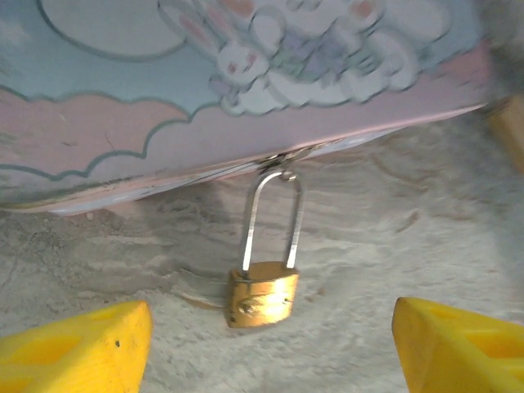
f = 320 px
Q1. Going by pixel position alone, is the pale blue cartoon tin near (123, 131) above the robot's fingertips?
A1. Yes.

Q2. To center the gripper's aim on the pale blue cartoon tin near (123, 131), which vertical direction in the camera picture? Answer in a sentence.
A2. In the gripper's camera frame, the direction toward the pale blue cartoon tin near (123, 131) is up.

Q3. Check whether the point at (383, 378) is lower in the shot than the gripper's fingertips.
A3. Yes.

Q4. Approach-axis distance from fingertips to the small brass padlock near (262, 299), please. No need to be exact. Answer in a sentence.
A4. The remaining forward travel before the fingers are even with the small brass padlock near (262, 299) is 35 mm.

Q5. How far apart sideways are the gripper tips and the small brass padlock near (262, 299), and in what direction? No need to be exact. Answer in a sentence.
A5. The lateral offset of the small brass padlock near (262, 299) from the gripper fingertips is 3 mm to the left.

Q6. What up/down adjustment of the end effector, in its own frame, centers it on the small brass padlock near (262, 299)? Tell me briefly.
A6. You'd move 26 mm down.

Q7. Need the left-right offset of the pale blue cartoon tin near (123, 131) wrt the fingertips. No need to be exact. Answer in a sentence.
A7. Lining my fingers up with the pale blue cartoon tin near (123, 131) takes a sideways move of 31 mm to the left.

